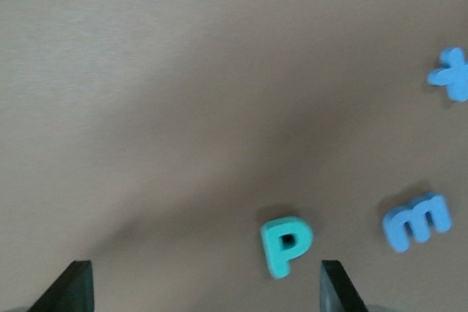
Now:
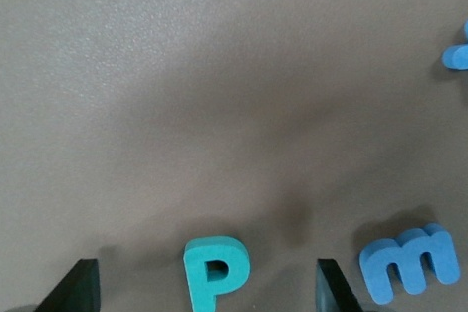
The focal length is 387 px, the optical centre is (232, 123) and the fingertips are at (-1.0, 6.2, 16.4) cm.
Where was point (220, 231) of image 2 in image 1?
[286, 214]
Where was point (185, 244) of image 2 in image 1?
[260, 225]
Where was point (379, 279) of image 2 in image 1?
[398, 234]
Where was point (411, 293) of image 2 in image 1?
[420, 241]
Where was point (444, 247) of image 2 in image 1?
[440, 206]
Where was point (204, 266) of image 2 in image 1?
[278, 240]
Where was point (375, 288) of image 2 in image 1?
[396, 241]
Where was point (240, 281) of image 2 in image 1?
[305, 247]
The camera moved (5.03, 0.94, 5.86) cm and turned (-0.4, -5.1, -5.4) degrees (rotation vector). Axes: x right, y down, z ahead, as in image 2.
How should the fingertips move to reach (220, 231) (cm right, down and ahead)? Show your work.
Match in image 1: (286, 214)
Lens distortion: small
Corrected for the turn = (286, 214) rotated by (0.4, 5.1, 5.4) degrees = (313, 219)
Shift in x = 313 - 220 = 93 px
Pixels from centre = 313 - 232 = 81 px
Depth = (focal length * move right - pixels from centre * move ahead) / shift = (387 * 5.03 - 81 * 5.86) / 93 = (1946.61 - 474.66) / 93 = 1471.95 / 93 = 15.8 cm
Right of the camera = (x - centre x) * depth / focal length = (220 - 232) * 15.8 / 387 = -0.5 cm
Down from the camera = (y - centre y) * depth / focal length = (231 - 123) * 15.8 / 387 = 4.4 cm
Offset = (right, down, depth) - fingertips = (-0.5, 4.4, 15.8) - (-1.0, 6.2, 16.4) = (0.5, -1.8, -0.6) cm
Between the fingers? maybe
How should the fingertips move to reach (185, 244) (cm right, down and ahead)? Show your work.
Match in image 1: (260, 225)
Lens distortion: small
Corrected for the turn = (260, 225) rotated by (0.4, 5.1, 5.4) degrees = (285, 227)
Shift in x = 285 - 185 = 100 px
Pixels from centre = 285 - 232 = 53 px
Depth = (focal length * move right - pixels from centre * move ahead) / shift = (387 * 5.03 - 53 * 5.86) / 100 = (1946.61 - 310.58) / 100 = 1636.03 / 100 = 16.4 cm
Right of the camera = (x - centre x) * depth / focal length = (185 - 232) * 16.4 / 387 = -2.0 cm
Down from the camera = (y - centre y) * depth / focal length = (244 - 123) * 16.4 / 387 = 5.1 cm
Offset = (right, down, depth) - fingertips = (-2.0, 5.1, 16.4) - (-1.0, 6.2, 16.4) = (-1.0, -1.1, 0.0) cm
Between the fingers? maybe
